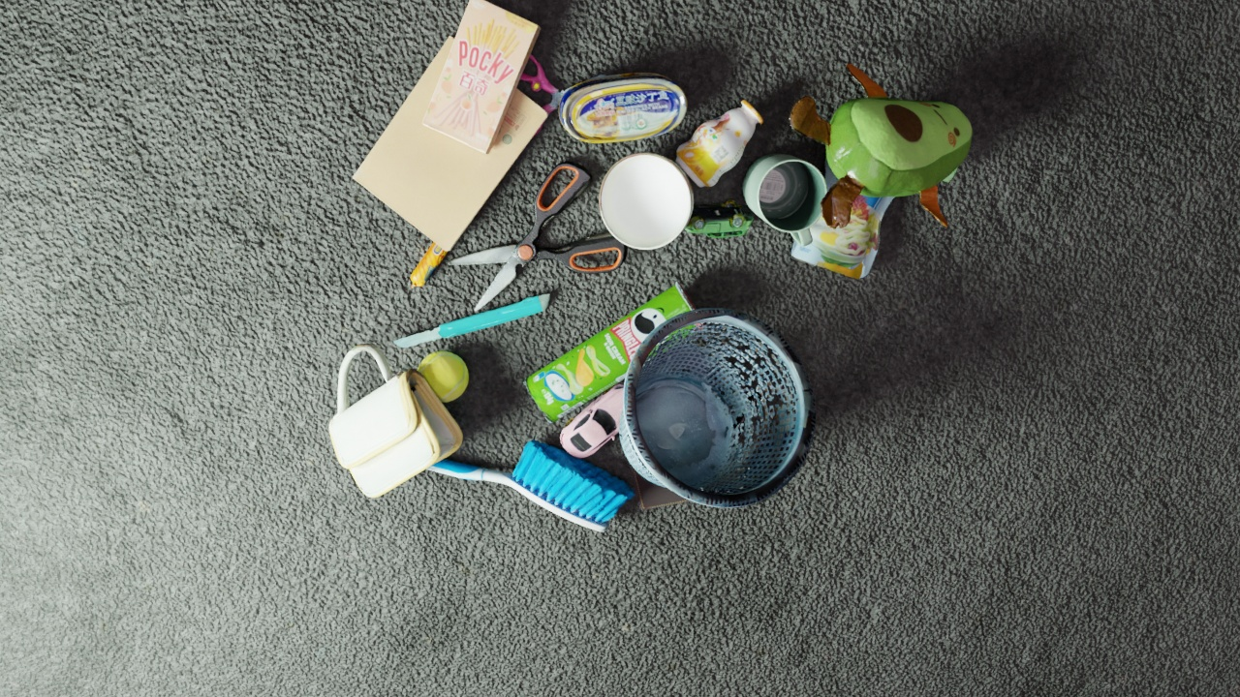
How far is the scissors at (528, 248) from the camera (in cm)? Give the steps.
Edge pixels: (474, 310), (619, 241)
Physical size parallel to the image plane ≈ 20.1 cm
Apparent size = √((619 - 474)² + (310 - 241)²) = 161 px
Focal length ≈ 890 px
Distance = focal length × physical size / apparent size = 890 × 20.1 / 161 = 111.1 cm
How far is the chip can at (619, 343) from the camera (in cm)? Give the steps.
Edge pixels: (535, 404), (691, 306)
Physical size parallel to the image plane ≈ 23.4 cm
Apparent size = √((691 - 535)² + (404 - 306)²) = 184 px
Distance = focal length × physical size / apparent size = 890 × 23.4 / 184 = 113.2 cm
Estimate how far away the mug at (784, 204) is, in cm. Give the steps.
Edge pixels: (745, 175), (821, 214)
Physical size parallel to the image plane ≈ 10.2 cm
Apparent size = √((821 - 745)² + (214 - 175)²) = 85 px
Distance = focal length × physical size / apparent size = 890 × 10.2 / 85 = 106.8 cm
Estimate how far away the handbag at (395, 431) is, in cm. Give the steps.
Edge pixels: (343, 357), (426, 470)
Physical size parallel to the image plane ≈ 17.6 cm
Apparent size = √((426 - 343)² + (470 - 357)²) = 140 px
Distance = focal length × physical size / apparent size = 890 × 17.6 / 140 = 111.9 cm
